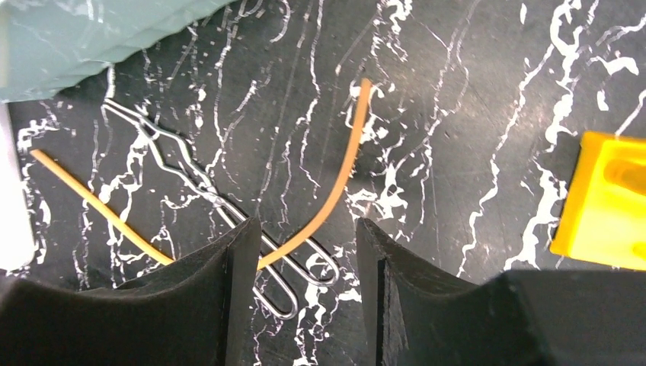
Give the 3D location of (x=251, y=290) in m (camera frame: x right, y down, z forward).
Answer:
(-0.028, 0.041, 0.129)

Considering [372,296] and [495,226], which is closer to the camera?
[372,296]

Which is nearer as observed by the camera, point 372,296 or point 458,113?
point 372,296

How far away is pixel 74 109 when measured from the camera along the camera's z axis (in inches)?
11.91

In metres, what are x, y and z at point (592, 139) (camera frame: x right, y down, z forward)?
(0.158, -0.028, 0.192)

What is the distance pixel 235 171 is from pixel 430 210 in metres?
0.154

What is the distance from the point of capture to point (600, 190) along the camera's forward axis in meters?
0.189

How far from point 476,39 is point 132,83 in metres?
0.269

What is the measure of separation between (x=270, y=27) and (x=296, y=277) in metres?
0.195

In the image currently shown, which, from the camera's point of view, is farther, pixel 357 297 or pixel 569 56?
pixel 357 297

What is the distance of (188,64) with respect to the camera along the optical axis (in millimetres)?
261

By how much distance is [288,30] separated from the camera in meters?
0.234

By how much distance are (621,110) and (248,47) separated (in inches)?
9.56

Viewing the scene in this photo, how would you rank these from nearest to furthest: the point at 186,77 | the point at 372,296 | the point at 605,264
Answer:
the point at 372,296 < the point at 605,264 < the point at 186,77

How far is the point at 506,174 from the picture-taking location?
0.215 meters

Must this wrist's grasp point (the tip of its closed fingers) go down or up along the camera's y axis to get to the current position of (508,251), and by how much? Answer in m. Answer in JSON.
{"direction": "down", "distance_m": 0.027}

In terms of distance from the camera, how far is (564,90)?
19.6cm

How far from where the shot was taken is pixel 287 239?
0.884 ft

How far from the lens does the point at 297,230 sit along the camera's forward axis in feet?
0.872

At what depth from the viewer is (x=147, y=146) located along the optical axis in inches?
11.33

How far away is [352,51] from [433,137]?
0.080 m

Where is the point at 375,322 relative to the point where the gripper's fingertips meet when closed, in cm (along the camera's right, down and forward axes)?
(2.3, 2.2, -5.4)

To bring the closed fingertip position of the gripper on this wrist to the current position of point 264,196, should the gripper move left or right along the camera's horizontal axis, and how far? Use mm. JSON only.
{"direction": "left", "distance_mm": 40}

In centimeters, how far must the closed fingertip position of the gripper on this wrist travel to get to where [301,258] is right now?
12.8

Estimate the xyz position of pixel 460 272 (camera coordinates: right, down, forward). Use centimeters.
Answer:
(9.9, 6.2, 23.7)

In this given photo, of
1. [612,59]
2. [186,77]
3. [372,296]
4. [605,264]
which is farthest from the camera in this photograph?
[186,77]
